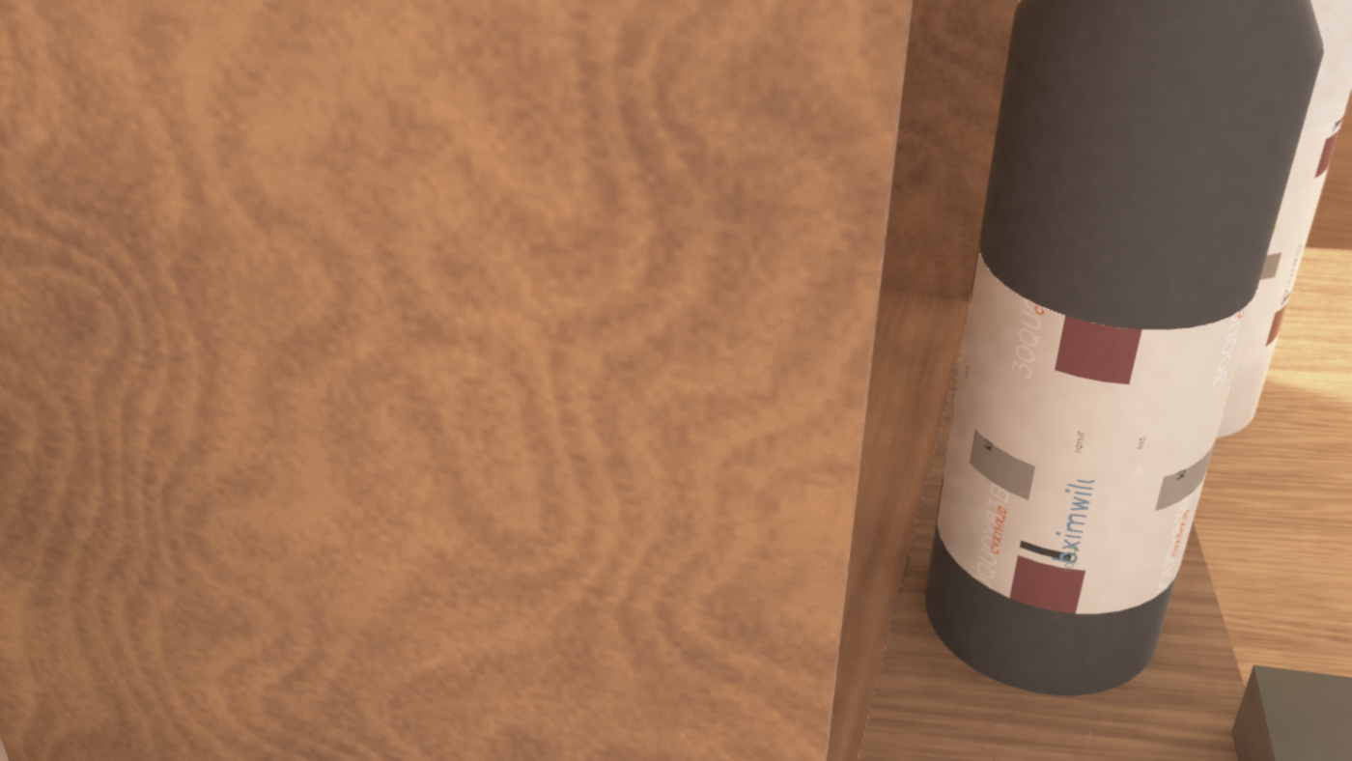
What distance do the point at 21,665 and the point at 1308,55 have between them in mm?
408

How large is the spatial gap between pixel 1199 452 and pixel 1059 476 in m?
0.048

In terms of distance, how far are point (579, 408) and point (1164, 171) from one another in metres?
0.193

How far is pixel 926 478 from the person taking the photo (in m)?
0.619

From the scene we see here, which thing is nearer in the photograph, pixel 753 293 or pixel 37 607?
pixel 753 293

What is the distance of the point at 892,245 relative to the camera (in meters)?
0.735

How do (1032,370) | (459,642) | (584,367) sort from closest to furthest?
(584,367), (459,642), (1032,370)

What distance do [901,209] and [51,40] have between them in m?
0.484

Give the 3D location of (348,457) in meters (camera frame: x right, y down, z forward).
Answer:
(-0.077, 0.018, 0.345)

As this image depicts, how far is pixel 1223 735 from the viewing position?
51.0cm

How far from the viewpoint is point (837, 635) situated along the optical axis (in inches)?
13.02

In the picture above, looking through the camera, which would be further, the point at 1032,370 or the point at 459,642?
the point at 1032,370

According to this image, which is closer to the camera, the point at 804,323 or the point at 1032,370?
the point at 804,323

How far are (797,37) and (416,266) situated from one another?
0.324ft

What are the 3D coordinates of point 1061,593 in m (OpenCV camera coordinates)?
(0.131, 0.073, 0.498)

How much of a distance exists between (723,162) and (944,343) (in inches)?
17.72

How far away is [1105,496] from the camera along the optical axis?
0.473 meters

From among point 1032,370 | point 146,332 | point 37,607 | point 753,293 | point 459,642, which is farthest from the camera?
point 1032,370

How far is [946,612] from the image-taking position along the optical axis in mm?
538

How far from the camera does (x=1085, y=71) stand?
1.327 ft

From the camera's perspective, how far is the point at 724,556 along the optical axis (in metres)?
0.328

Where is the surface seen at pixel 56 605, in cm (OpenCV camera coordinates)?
(-17.4, 6.3, 40.9)

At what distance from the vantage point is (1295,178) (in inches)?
23.03
